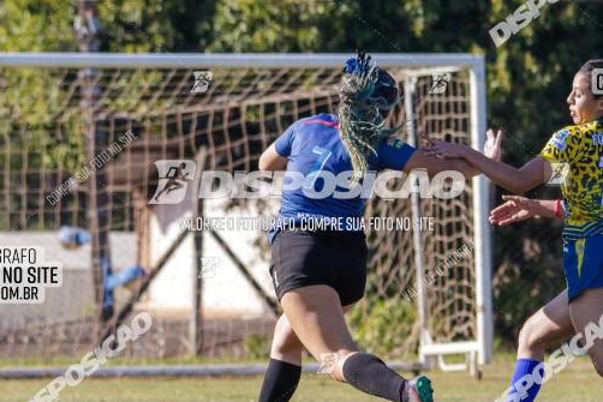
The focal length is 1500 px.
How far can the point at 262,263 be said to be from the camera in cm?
2022

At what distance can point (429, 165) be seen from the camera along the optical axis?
6.81 meters

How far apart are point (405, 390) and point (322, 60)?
7994 millimetres

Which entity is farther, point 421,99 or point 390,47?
point 390,47

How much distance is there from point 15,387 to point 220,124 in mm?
5491

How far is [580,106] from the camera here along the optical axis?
285 inches

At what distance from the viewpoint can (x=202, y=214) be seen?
1822cm

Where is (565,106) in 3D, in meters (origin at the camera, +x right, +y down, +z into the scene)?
(3.47, -1.25, 19.79)

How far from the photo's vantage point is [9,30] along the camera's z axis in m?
21.8

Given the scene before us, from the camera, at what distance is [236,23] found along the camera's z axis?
2013 centimetres

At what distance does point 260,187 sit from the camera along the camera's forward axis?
19259mm

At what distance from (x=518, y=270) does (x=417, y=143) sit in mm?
6050

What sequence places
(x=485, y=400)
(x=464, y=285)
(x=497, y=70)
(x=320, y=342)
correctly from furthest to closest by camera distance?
(x=497, y=70) → (x=464, y=285) → (x=485, y=400) → (x=320, y=342)

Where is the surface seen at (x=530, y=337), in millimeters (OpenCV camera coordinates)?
(1153, 690, 7566)

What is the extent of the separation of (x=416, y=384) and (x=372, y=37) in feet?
45.3

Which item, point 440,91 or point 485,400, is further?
point 440,91

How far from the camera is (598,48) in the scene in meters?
19.9

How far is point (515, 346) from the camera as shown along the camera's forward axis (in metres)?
20.1

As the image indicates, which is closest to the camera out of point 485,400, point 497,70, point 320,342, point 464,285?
point 320,342

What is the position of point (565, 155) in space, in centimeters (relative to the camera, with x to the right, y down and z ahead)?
(124, -21, 707)

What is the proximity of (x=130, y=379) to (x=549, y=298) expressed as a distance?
6.26 meters

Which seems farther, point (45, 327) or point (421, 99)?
point (45, 327)

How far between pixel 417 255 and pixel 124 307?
3.88 meters
